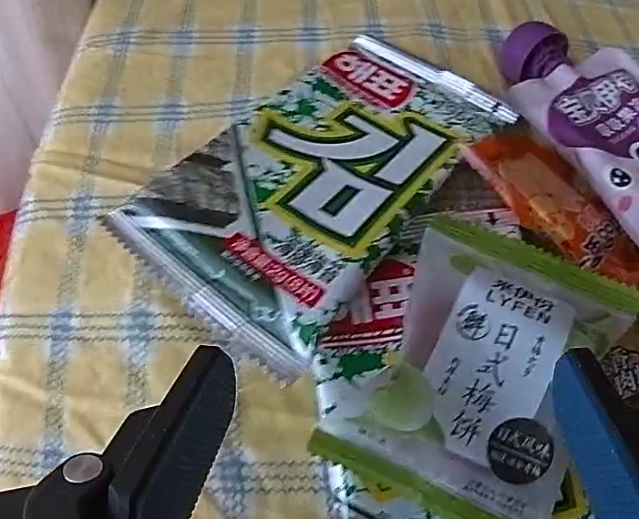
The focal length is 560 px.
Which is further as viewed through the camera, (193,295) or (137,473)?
(193,295)

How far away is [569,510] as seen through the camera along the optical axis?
0.132m

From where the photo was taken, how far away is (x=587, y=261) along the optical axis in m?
0.168

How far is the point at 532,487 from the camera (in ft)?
0.415

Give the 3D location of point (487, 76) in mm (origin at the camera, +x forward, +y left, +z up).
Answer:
(230, -73, 81)

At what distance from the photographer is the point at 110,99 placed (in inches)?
8.74

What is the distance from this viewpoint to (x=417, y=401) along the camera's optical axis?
0.445 ft

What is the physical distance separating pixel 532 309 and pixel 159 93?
0.560 ft

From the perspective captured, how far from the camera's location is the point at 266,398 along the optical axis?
0.542 feet

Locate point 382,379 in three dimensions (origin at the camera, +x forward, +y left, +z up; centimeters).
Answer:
(14.0, -1.5, -3.0)

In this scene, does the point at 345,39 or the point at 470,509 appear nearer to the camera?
the point at 470,509

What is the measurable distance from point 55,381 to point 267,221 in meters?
0.088

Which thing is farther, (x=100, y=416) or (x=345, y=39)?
(x=345, y=39)

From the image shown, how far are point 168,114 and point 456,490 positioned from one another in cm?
17.4

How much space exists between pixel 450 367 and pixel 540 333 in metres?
0.025

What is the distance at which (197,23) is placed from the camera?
0.245m

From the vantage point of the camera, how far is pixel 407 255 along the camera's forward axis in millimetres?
168

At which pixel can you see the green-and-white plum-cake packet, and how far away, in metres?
[470,371], 0.138 metres
